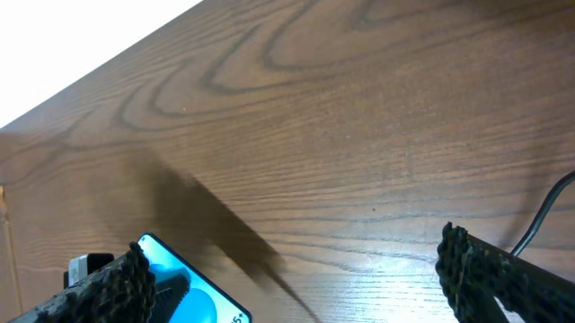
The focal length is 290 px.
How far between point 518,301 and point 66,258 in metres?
0.738

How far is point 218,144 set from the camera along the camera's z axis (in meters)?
0.372

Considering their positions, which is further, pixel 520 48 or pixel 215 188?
pixel 215 188

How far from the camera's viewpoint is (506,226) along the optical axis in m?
0.233

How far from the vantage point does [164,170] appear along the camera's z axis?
42.4 cm

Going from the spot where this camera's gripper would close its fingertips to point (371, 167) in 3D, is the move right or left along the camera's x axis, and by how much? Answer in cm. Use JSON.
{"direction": "right", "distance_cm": 8.4}

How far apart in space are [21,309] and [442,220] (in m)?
0.956

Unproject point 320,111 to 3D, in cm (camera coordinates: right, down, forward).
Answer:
(3.7, -5.0, 30.3)

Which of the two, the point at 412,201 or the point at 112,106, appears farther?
the point at 112,106

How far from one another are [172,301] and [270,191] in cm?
15.1

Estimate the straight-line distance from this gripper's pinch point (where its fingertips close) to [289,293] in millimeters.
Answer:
269

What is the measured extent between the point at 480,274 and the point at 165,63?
431 mm

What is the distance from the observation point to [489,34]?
23.0 centimetres

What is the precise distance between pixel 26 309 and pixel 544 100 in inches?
40.32

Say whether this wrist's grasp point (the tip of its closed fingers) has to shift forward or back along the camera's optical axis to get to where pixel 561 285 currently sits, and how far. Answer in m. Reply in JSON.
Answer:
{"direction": "back", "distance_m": 0.036}

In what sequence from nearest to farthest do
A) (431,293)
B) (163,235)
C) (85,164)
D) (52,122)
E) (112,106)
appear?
(431,293) → (163,235) → (112,106) → (85,164) → (52,122)

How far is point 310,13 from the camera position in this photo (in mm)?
301

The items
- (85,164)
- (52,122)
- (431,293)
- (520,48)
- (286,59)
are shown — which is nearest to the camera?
(520,48)

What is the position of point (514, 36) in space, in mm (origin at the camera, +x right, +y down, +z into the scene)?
(177, -96, 223)

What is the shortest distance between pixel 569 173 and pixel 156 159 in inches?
17.88

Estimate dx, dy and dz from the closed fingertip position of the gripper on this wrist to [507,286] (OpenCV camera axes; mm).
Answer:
(52, -5, -27)

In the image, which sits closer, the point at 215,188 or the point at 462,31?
the point at 462,31

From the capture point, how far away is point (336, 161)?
298 mm

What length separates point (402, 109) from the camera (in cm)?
26.5

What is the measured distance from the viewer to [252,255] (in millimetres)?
358

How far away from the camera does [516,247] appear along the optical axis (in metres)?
0.229

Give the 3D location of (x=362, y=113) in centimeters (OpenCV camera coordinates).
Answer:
(7.5, -4.5, 28.2)
